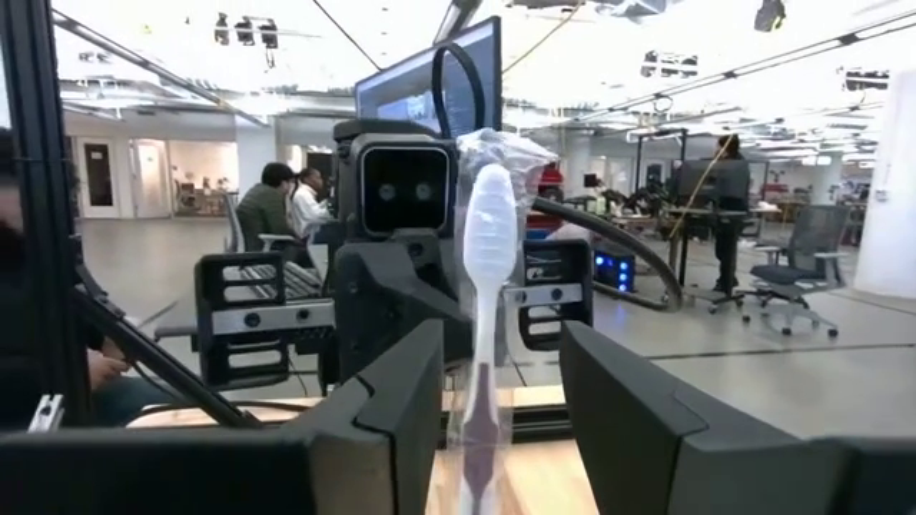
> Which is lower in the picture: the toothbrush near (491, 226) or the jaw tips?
the jaw tips
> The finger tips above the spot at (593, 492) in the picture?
yes
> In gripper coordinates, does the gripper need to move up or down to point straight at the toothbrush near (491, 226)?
up
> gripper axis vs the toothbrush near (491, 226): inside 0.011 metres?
no
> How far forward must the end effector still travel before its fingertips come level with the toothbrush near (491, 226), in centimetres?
1.4 centimetres
